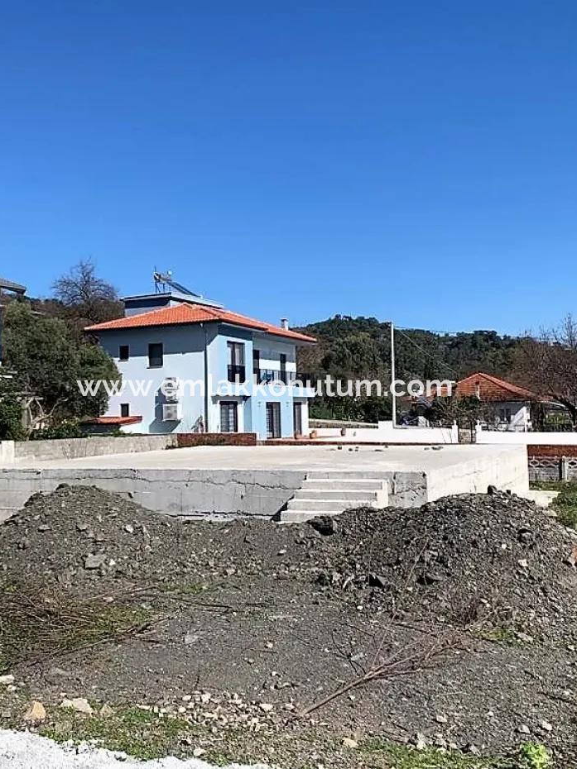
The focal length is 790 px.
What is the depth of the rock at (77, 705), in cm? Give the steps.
Edges: (60, 703), (93, 710)
Actual size ~ 19.6 cm
Apparent size = sqrt((93 - 60)**2 + (710 - 703)**2) = 34 px
Distance = focal length * actual size / apparent size = 790 * 19.6 / 34 = 455.4 cm
